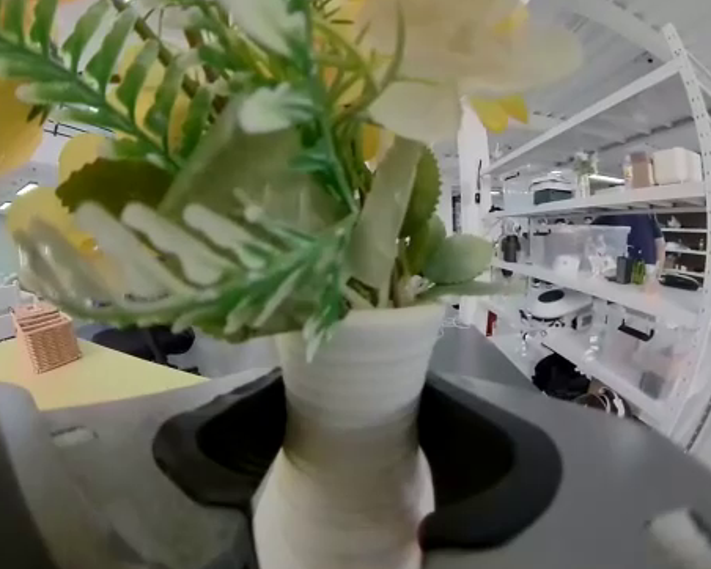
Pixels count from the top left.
### Depth of the surface at (483, 211) from the viewer?
(a) 7.0 ft (b) 9.9 ft (c) 14.1 ft (d) 20.0 ft
a

### What is the distance between the camera and the surface at (568, 307)?
(a) 4.0 ft (b) 6.2 ft
a

### So how far away from us is the surface at (549, 187) in this picture?
(a) 7.4 ft (b) 14.7 ft (c) 28.9 ft (d) 3.8 ft
d

### Camera-to-surface at (538, 120) range?
(a) 7.7 ft (b) 4.4 ft
a

### Range to the surface at (493, 363)?
(a) 5.7 ft (b) 12.4 ft
a

### Assess if the surface at (546, 367) is at a larger distance from the camera than the surface at (478, 356).
(a) No (b) Yes
a

### Work out how far the surface at (568, 307) is from the surface at (483, 211).
(a) 4.1 ft (b) 7.4 ft (c) 13.3 ft (d) 2.3 ft
a

